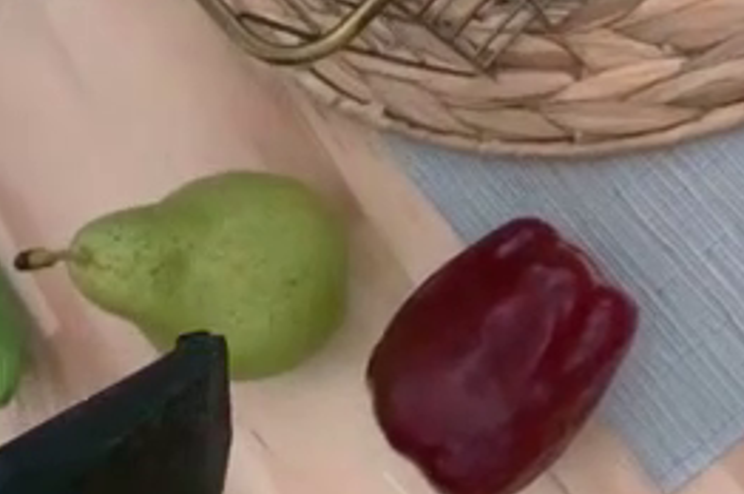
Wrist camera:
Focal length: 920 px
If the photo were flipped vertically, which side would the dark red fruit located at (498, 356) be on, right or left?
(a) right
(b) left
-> (a)
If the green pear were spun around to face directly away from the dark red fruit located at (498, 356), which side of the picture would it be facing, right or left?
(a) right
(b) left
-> (b)
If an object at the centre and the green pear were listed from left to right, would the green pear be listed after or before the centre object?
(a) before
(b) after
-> (a)
